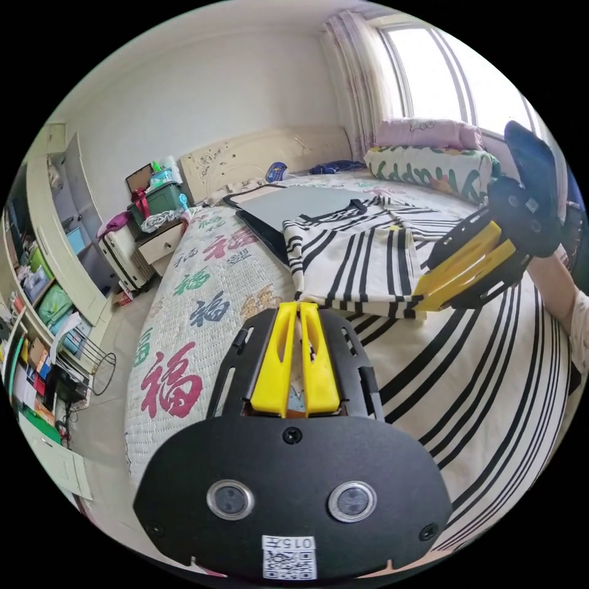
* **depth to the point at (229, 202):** 112 centimeters.
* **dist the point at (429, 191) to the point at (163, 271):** 211 centimeters.
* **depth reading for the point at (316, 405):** 6 centimeters.
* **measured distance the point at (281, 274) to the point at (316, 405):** 26 centimeters.
